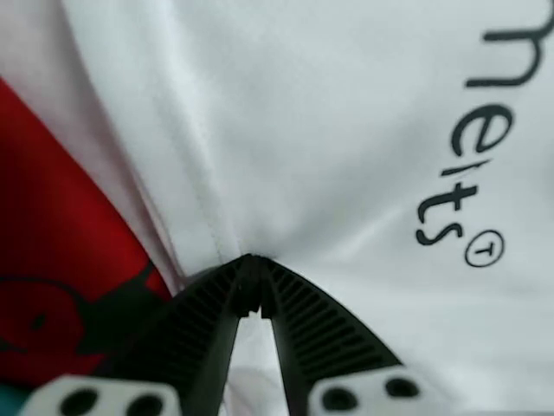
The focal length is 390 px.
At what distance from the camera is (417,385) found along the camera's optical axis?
0.07 metres

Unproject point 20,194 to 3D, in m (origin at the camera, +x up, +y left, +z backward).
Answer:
(0.002, 0.064, -0.102)

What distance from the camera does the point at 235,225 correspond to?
12.4cm

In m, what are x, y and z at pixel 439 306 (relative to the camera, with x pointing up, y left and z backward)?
(-0.042, -0.070, -0.161)

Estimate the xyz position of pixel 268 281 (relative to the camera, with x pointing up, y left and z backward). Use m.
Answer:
(-0.022, 0.000, -0.113)

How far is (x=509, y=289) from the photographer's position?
16.1 cm

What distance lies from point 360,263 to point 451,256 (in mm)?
35

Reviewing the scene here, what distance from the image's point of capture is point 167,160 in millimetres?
107

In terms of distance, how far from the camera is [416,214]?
0.13 metres

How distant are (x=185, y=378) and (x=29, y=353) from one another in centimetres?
8.0

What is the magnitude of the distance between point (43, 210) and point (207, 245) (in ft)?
0.15

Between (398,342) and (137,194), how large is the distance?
123 mm

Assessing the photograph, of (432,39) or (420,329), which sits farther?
(420,329)

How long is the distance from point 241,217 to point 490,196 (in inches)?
3.31

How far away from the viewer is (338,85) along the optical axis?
0.341 feet

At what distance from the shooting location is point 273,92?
0.336ft

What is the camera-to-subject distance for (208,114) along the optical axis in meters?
0.10

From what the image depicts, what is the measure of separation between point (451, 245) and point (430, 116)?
54 millimetres

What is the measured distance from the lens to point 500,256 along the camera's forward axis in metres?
0.15
